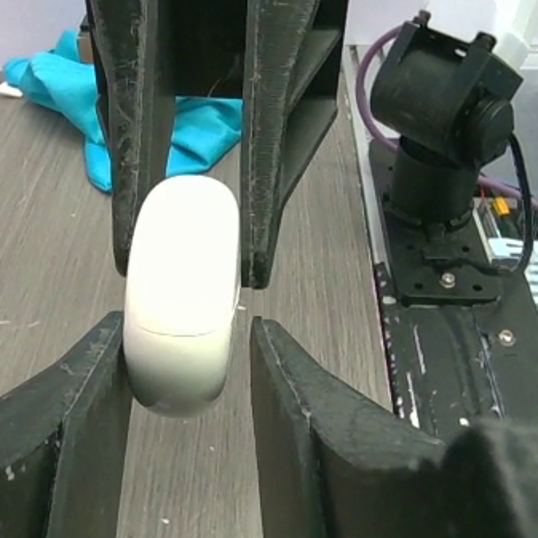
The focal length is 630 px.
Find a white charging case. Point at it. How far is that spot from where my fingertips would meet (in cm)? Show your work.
Where the fingertips would meet: at (188, 325), depth ~ 14.9 cm
White charging case: at (185, 248), depth ~ 11.5 cm
Forward = object depth - fingertip depth = 11.5 - 14.9 = -3.4 cm
Right of the fingertips ~ 0.0 cm
Down from the fingertips ~ -1.8 cm
Distance = sqrt(forward**2 + right**2 + down**2) = sqrt((-3.4)**2 + 0.0**2 + (-1.8)**2) = 3.8 cm
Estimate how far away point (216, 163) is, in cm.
57.2
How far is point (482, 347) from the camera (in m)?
0.405
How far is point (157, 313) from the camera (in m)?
0.111
